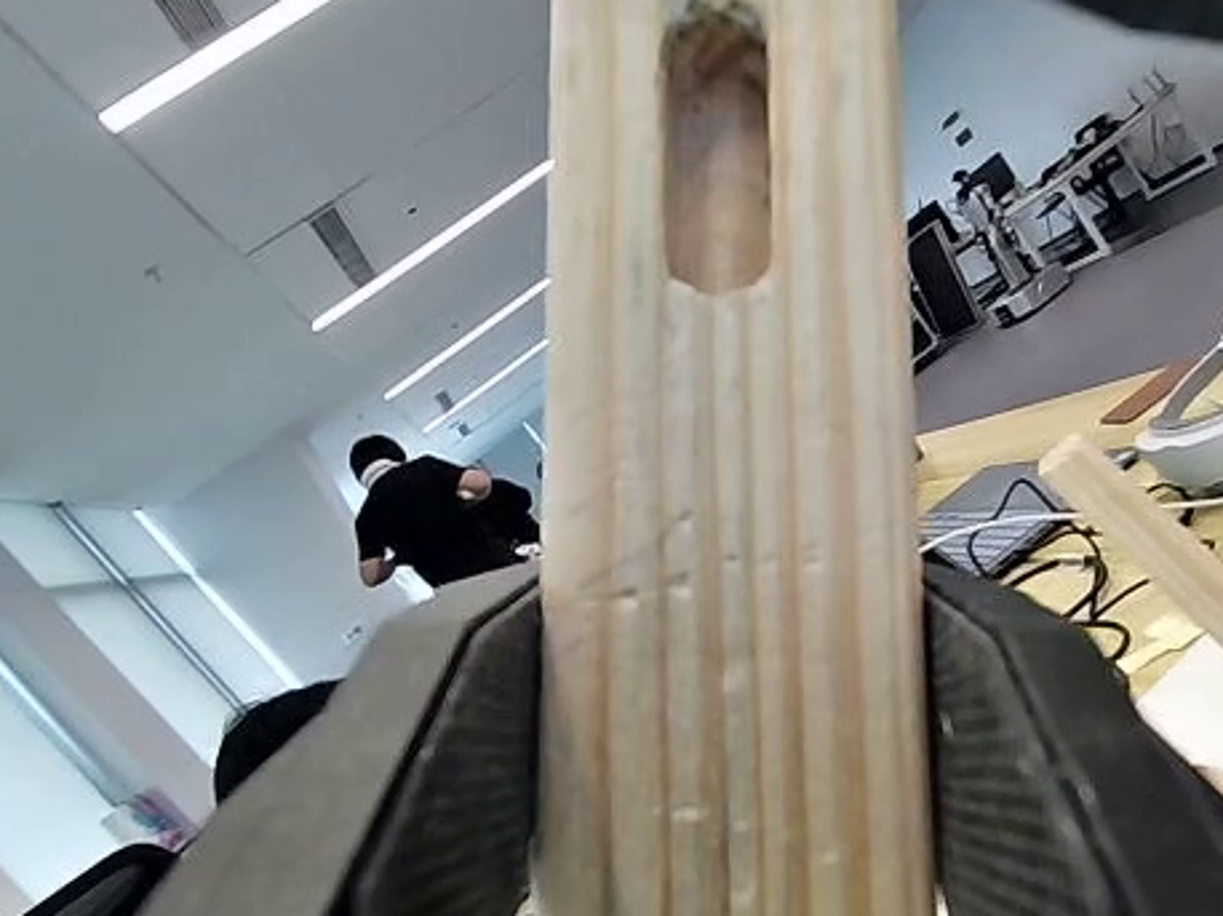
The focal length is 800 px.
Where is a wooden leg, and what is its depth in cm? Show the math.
Position in the image: (735, 903)
Endpoints: (551, 542), (911, 542)
Size in pixels = 911 - 551 = 360 px
Actual size ~ 3.6 cm
Depth = focal length * actual size / size in pixels = 800 * 3.6 / 360 = 8.0 cm
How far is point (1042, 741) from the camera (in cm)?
6.0
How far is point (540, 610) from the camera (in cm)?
8.2
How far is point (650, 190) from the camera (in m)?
0.085
